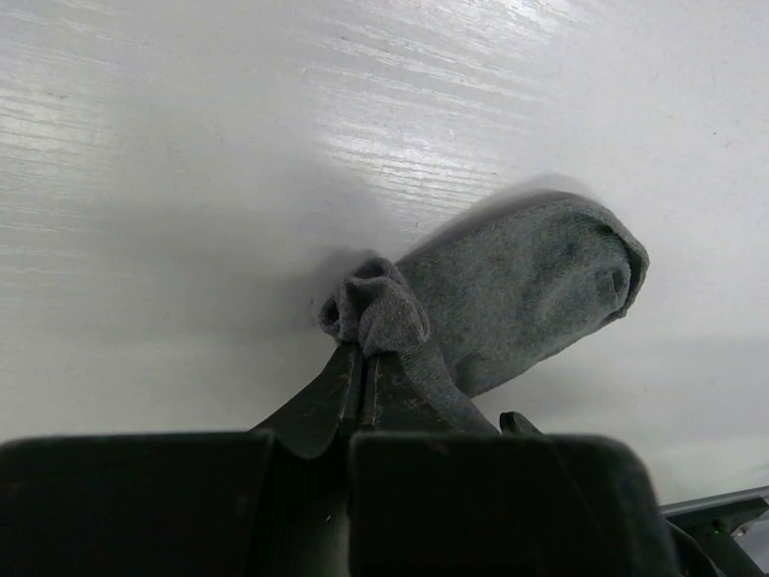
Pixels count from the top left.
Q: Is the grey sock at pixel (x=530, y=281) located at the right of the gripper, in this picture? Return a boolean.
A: true
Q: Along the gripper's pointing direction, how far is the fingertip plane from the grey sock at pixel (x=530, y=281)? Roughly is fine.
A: 3 centimetres
